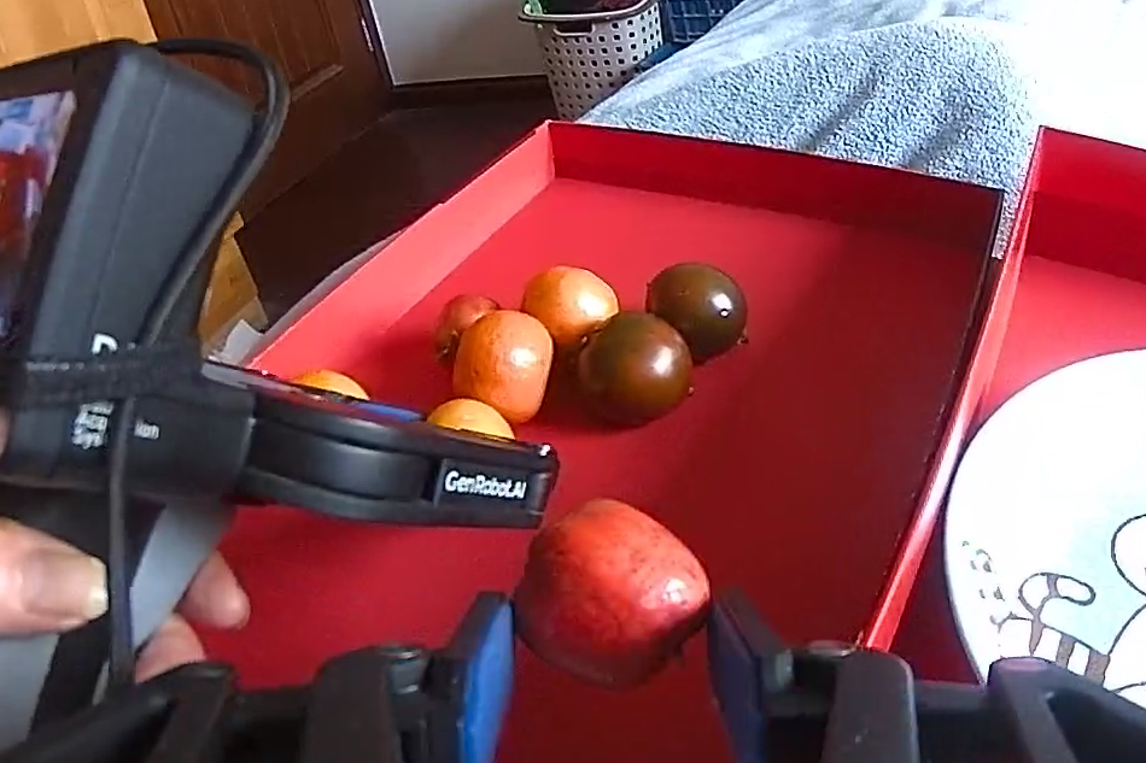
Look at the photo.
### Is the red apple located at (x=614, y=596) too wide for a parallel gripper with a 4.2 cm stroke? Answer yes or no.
No

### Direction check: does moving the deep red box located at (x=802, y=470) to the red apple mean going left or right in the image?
Left

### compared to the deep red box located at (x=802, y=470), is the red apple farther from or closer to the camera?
Closer

